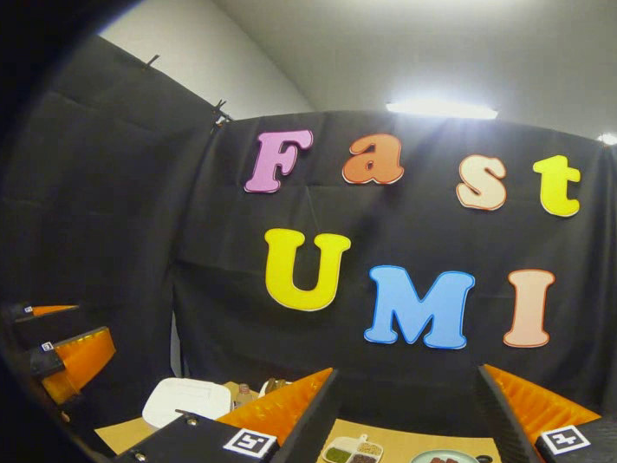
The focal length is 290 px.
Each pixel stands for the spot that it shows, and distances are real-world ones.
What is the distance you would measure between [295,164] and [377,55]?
205.8cm

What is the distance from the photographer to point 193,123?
129.7 cm

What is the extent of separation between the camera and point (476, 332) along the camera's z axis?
708mm

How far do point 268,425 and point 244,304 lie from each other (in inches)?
38.87

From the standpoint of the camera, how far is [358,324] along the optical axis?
0.865 meters

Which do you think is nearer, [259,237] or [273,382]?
[273,382]

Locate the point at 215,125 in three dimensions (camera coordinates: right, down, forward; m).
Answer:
(-0.569, -0.656, 1.394)

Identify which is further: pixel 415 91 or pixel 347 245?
pixel 415 91

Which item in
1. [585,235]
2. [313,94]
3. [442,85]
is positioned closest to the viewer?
[585,235]

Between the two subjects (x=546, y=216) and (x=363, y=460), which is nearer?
(x=363, y=460)

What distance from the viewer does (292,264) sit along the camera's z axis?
0.995 metres

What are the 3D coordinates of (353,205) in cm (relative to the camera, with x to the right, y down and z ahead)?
(16.0, -10.7, 98.3)

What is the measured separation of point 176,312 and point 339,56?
9.242 ft

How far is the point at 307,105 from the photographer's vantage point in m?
3.280

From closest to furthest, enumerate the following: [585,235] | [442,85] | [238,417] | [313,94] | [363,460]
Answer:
[238,417]
[363,460]
[585,235]
[442,85]
[313,94]

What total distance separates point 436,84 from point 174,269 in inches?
114.41

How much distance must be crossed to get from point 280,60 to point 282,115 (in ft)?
6.672

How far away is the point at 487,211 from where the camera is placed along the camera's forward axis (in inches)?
32.02

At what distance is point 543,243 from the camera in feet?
2.293

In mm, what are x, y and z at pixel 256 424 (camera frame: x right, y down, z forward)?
(-29, 82, 84)

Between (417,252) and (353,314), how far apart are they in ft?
1.042

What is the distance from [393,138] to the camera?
1.018 meters

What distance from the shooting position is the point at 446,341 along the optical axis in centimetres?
74.1
